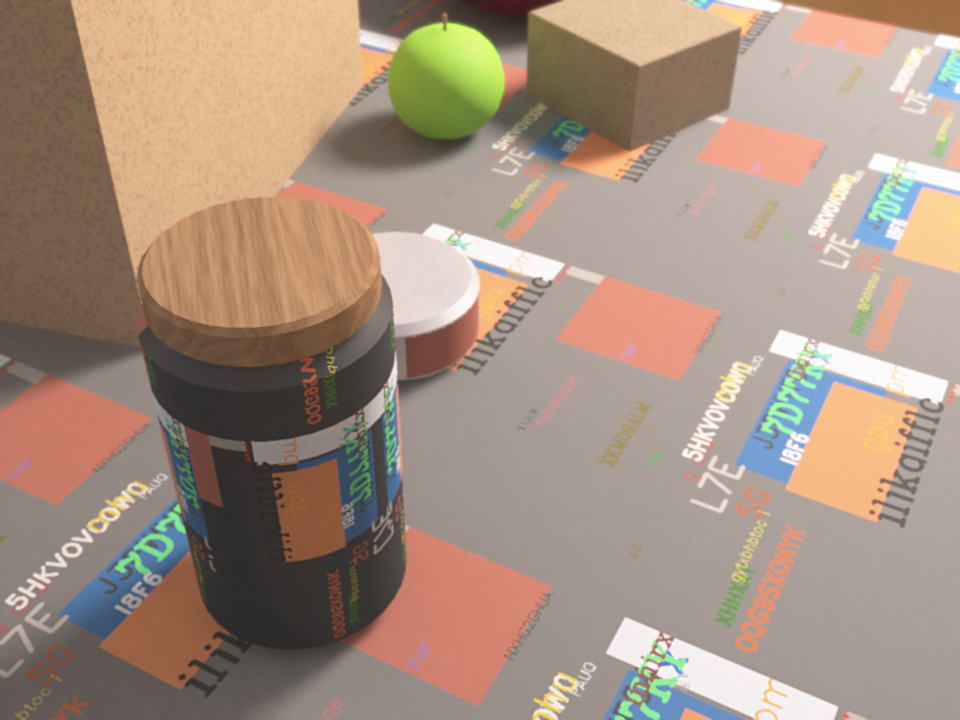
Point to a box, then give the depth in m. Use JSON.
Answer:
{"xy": [631, 65], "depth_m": 0.681}

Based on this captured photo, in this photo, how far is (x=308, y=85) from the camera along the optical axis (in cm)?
69.2

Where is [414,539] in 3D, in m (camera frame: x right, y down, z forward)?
(-0.027, 0.074, 0.469)

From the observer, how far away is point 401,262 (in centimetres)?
56.0

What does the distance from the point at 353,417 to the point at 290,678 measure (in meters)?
0.12

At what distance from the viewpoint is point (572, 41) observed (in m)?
0.71

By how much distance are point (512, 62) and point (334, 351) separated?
51.7 cm

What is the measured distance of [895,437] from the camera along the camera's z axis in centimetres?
51.7

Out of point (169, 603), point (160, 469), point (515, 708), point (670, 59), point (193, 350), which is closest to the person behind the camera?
point (193, 350)

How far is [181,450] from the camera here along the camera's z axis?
0.37 m

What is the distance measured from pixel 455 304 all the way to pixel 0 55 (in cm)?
22.3

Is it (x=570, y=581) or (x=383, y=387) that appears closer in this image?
(x=383, y=387)

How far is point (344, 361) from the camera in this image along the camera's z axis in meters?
0.35

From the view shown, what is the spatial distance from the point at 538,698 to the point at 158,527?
175 mm

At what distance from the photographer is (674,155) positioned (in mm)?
712

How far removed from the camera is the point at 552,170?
27.46 inches

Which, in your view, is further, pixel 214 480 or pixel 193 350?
pixel 214 480

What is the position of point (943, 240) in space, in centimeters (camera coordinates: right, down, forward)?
(26.2, -6.8, 64.1)
